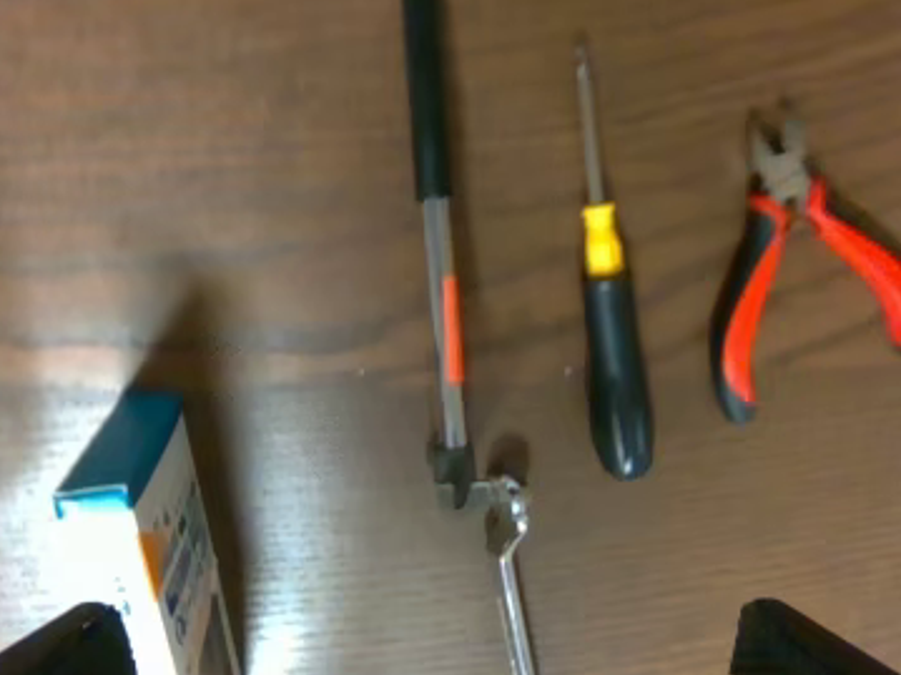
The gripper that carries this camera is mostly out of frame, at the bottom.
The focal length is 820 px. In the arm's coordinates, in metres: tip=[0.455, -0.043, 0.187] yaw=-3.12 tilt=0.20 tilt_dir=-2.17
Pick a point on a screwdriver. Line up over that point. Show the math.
Screwdriver: pixel (616, 370)
Going straight down, the gripper lands at: (355, 318)
Error right in the image ≈ 0.089 m
Error up in the image ≈ -0.016 m
Image right, in the arm's axes = (cos(yaw), sin(yaw)) = (cos(-3.12), sin(-3.12)) = (-1.000, -0.022)
Image up, in the arm's axes = (-sin(yaw), cos(yaw)) = (0.022, -1.000)
Move = error right × image right + error up × image up = 0.089 × (-1.000, -0.022) + (-0.016) × (0.022, -1.000) = (-0.089, 0.014) m
Target = tip + move = (0.455, -0.043) + (-0.089, 0.014) = (0.366, -0.029) m
Length of the move = √((-0.089)² + 0.014²) = 0.090 m
Lined up before moving (within 0.02 m)? 0.090 ≥ 0.02, so no
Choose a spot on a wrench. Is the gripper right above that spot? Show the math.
Wrench: pixel (510, 505)
Going straight down, the gripper lands at: (355, 318)
Error right in the image ≈ 0.055 m
Error up in the image ≈ -0.070 m
Image right, in the arm's axes = (cos(yaw), sin(yaw)) = (cos(-3.12), sin(-3.12)) = (-1.000, -0.022)
Image up, in the arm's axes = (-sin(yaw), cos(yaw)) = (0.022, -1.000)
Move = error right × image right + error up × image up = 0.055 × (-1.000, -0.022) + (-0.070) × (0.022, -1.000) = (-0.057, 0.069) m
Target = tip + move = (0.455, -0.043) + (-0.057, 0.069) = (0.398, 0.026) m
Length of the move = √((-0.057)² + 0.069²) = 0.089 m
Lined up (within 0.02 m)? 0.089 ≥ 0.02, so no
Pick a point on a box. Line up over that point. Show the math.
Box: pixel (131, 508)
Going straight down, the gripper lands at: (355, 318)
Error right in the image ≈ -0.063 m
Error up in the image ≈ -0.035 m
Image right, in the arm's axes = (cos(yaw), sin(yaw)) = (cos(-3.12), sin(-3.12)) = (-1.000, -0.022)
Image up, in the arm's axes = (-sin(yaw), cos(yaw)) = (0.022, -1.000)
Move = error right × image right + error up × image up = -0.063 × (-1.000, -0.022) + (-0.035) × (0.022, -1.000) = (0.062, 0.036) m
Target = tip + move = (0.455, -0.043) + (0.062, 0.036) = (0.517, -0.007) m
Length of the move = √(0.062² + 0.036²) = 0.072 m
Lined up before moving (within 0.02 m)? 0.072 ≥ 0.02, so no
